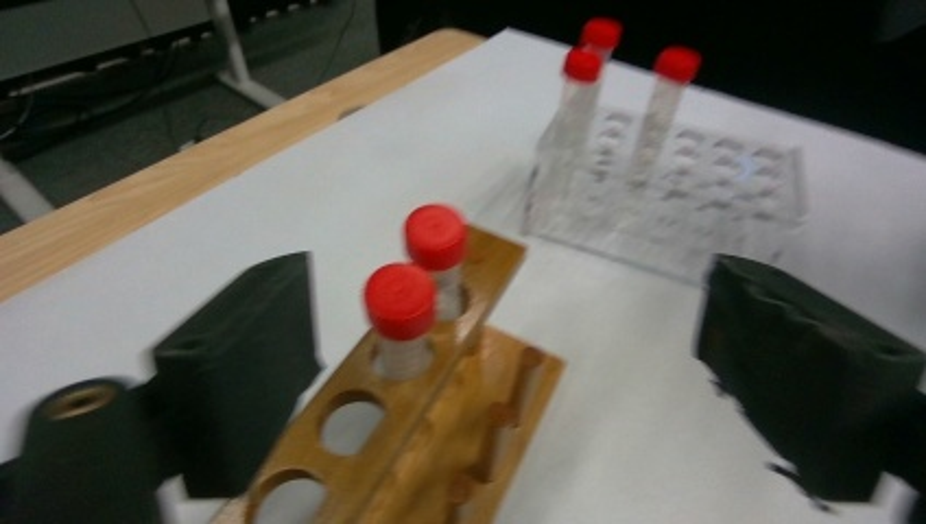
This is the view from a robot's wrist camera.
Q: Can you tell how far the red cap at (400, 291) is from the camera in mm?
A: 132 mm
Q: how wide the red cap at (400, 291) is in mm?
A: 19 mm
